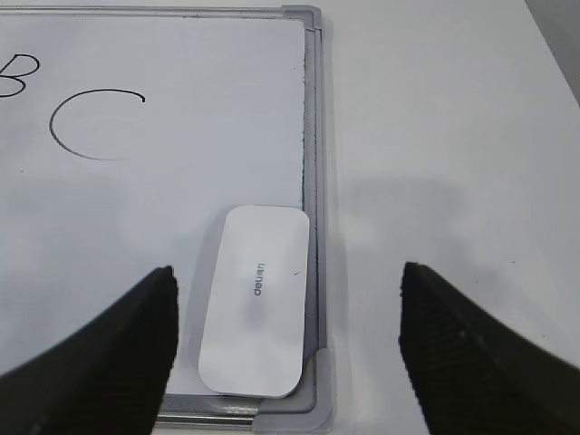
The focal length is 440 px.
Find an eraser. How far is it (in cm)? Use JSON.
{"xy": [255, 300], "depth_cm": 27.8}
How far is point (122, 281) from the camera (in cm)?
32.2
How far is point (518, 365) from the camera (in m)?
0.074
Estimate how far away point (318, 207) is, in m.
0.356
